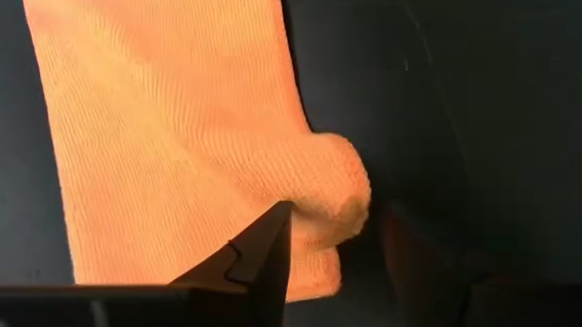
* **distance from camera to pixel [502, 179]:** 12.8 centimeters
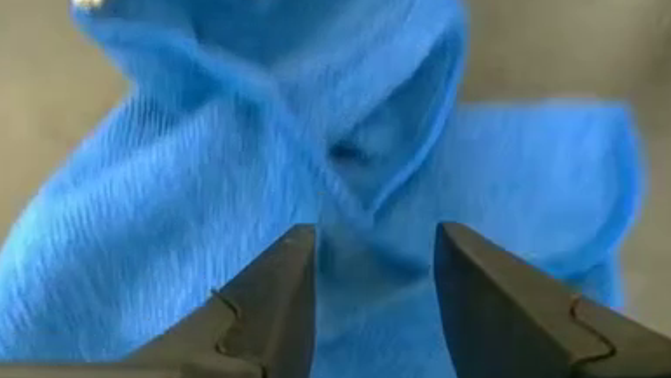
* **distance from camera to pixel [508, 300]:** 7.5 centimeters
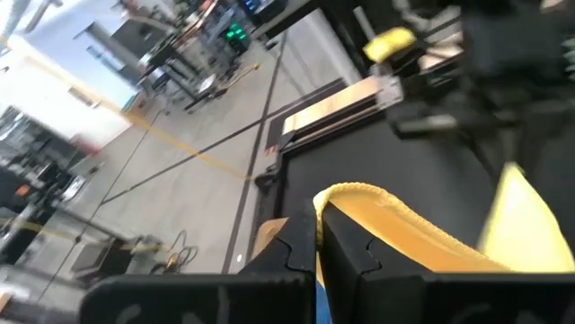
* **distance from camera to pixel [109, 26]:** 443.9 centimeters
